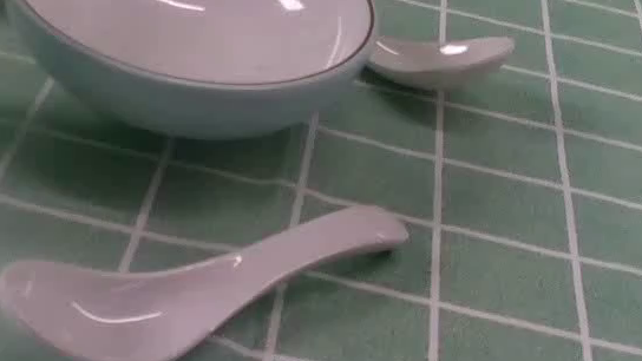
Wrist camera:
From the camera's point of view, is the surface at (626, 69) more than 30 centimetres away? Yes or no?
yes
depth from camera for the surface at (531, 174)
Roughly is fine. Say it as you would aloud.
forty centimetres
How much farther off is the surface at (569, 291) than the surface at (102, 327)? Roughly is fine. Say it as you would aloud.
six centimetres
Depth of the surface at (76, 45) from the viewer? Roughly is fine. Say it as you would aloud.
thirty-two centimetres
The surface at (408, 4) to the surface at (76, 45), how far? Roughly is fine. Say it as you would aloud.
twenty-one centimetres
